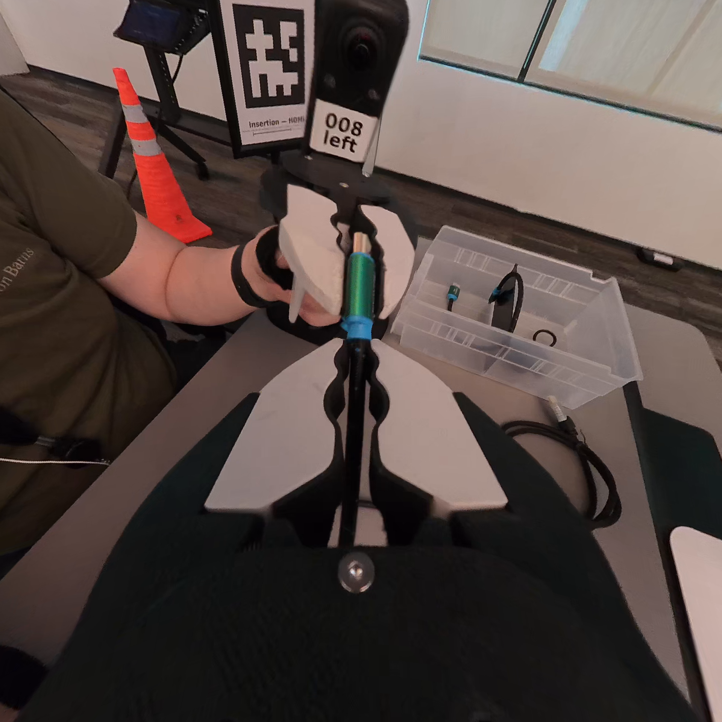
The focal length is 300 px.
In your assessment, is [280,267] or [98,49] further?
[98,49]

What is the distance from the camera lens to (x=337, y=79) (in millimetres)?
170

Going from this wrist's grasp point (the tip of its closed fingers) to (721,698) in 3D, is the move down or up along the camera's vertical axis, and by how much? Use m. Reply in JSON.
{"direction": "down", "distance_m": 0.297}

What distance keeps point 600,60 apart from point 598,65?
0.070 feet

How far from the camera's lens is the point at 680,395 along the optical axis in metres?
0.478

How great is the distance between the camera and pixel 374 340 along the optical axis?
4.87 inches

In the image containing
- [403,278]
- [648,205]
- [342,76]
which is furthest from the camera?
[648,205]

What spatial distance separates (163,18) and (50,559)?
1798mm

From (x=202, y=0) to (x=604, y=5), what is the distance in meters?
2.142

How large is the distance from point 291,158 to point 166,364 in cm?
42.0

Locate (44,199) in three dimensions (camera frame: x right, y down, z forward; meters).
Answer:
(-0.290, -0.148, 0.278)

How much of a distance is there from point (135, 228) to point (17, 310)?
139 mm

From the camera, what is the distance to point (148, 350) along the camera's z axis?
0.447 meters

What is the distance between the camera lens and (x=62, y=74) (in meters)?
2.971

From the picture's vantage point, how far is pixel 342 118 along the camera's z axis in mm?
188

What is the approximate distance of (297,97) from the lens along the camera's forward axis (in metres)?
0.706

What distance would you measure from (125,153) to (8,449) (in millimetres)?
2824

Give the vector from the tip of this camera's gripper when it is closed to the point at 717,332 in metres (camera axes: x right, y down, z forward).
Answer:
(2.210, -0.168, 1.731)

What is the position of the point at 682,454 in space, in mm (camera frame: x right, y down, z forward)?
(437, 127, 412)

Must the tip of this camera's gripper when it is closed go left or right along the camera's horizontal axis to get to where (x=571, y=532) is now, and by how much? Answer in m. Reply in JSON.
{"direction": "right", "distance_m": 0.042}

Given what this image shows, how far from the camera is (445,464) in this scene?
2.87 inches

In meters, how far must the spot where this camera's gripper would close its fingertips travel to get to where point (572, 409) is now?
0.426

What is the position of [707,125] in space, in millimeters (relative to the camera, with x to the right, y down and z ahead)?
(2138, -1454, 1867)

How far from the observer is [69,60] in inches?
111.09

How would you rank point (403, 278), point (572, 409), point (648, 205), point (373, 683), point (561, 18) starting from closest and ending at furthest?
point (373, 683) → point (403, 278) → point (572, 409) → point (561, 18) → point (648, 205)

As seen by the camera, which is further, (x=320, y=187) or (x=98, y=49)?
(x=98, y=49)
